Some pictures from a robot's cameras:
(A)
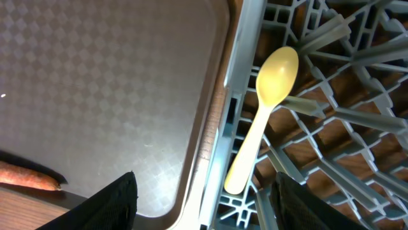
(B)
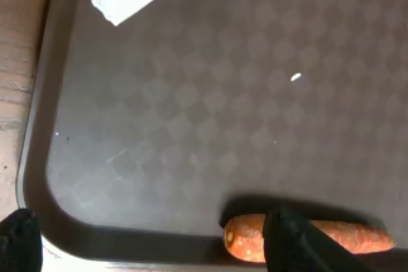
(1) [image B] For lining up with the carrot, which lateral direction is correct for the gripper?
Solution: right
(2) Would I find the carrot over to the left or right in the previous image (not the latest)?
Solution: left
